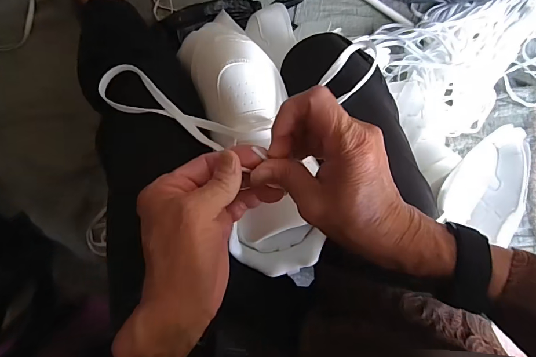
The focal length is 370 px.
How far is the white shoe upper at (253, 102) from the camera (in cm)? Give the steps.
Edge pixels: (228, 15), (267, 276)
Physical span ~ 27.6 cm
Span in the image = sqrt((267 - 228)**2 + (276 - 15)**2) = 264 px
Distance = focal length * physical span / span in the image = 370 * 27.6 / 264 = 38.7 cm
